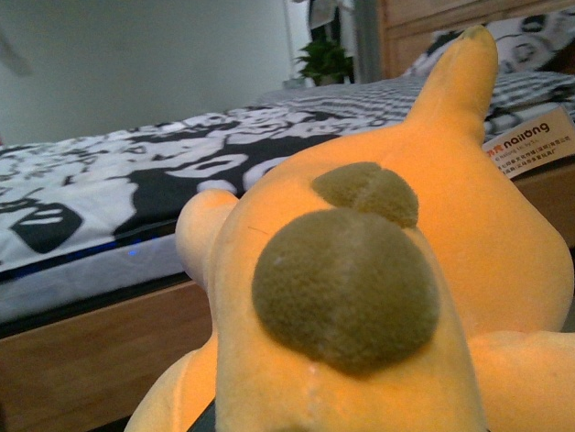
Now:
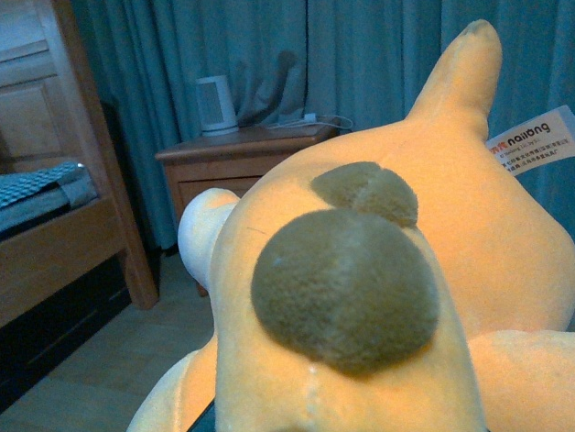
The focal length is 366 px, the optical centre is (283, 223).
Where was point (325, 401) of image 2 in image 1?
moved
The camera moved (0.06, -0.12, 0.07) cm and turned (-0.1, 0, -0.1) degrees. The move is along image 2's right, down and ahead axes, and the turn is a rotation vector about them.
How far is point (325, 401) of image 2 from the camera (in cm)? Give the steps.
Match in image 1: it moved, so can't triangulate
Depth ~ 5.9 cm
